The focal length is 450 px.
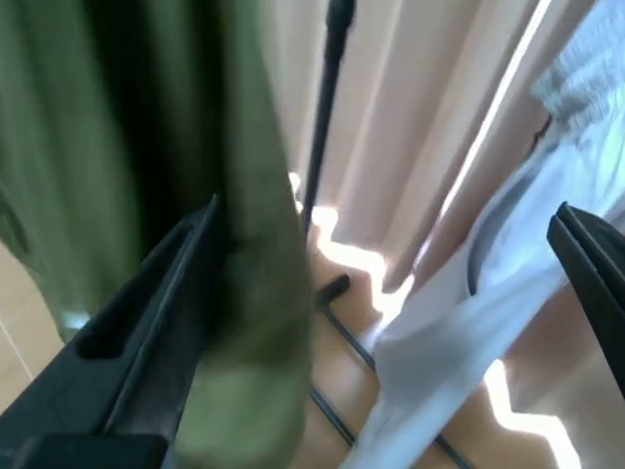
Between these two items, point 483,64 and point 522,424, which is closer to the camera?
point 483,64

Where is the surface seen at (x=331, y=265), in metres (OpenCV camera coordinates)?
(0.052, 0.079, 1.140)

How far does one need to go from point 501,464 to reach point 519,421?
0.102 meters

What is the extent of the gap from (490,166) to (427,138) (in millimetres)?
140

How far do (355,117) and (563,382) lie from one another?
2.167ft

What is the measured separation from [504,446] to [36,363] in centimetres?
103.5

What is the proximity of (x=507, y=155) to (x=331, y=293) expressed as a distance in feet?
1.879

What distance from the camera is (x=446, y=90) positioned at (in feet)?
2.282

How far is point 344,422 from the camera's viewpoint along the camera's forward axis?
3.060 ft

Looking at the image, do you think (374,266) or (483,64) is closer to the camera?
(483,64)

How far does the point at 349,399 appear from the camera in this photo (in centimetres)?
95.9

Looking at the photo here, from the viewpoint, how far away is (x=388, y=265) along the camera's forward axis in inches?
43.22

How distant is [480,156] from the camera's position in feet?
2.197

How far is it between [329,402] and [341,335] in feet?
0.492

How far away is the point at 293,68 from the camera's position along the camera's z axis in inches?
32.94

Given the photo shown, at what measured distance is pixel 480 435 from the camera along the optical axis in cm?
94.1

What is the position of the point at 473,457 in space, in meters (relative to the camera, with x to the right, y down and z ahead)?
(0.341, 0.471, 0.916)

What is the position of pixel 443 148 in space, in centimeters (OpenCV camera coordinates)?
(22.5, -14.7, 75.7)

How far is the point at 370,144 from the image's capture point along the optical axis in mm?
836

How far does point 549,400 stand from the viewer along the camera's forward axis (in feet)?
2.992

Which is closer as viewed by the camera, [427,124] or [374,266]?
[427,124]
